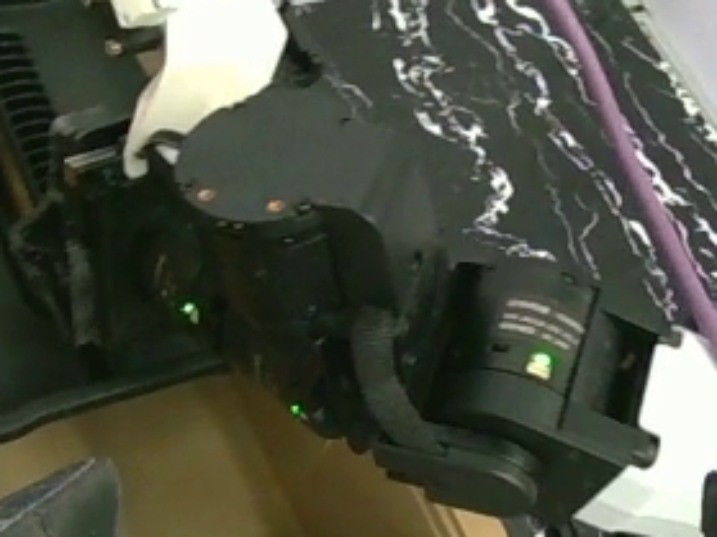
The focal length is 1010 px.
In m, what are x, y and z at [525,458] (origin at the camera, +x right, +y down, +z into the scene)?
(0.053, 0.060, 0.310)

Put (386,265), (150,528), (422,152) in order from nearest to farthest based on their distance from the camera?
1. (386,265)
2. (150,528)
3. (422,152)

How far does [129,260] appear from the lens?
1.295 feet

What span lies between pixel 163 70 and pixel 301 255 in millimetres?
98

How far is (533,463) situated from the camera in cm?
31.1

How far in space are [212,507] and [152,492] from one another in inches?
1.40

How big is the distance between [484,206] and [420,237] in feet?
1.58

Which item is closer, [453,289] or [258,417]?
[453,289]

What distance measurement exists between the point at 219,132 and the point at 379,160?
0.05 meters

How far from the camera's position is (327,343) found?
323 mm

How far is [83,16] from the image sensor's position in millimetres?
600

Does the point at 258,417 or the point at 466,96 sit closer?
the point at 258,417

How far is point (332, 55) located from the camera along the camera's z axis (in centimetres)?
82.1

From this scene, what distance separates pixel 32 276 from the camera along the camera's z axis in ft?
1.51

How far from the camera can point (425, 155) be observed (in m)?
0.80

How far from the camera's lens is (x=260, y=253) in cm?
29.4

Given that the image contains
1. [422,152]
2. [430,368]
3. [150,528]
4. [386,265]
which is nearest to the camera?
[386,265]

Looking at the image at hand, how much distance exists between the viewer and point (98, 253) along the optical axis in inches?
15.70

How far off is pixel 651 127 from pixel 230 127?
669 mm

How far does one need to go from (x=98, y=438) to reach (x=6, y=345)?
133 millimetres

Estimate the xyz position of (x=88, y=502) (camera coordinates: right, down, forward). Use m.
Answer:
(-0.037, 0.032, 0.137)

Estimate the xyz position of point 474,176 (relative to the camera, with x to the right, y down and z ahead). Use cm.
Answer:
(9.2, -7.2, 80.1)

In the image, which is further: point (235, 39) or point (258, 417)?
point (258, 417)
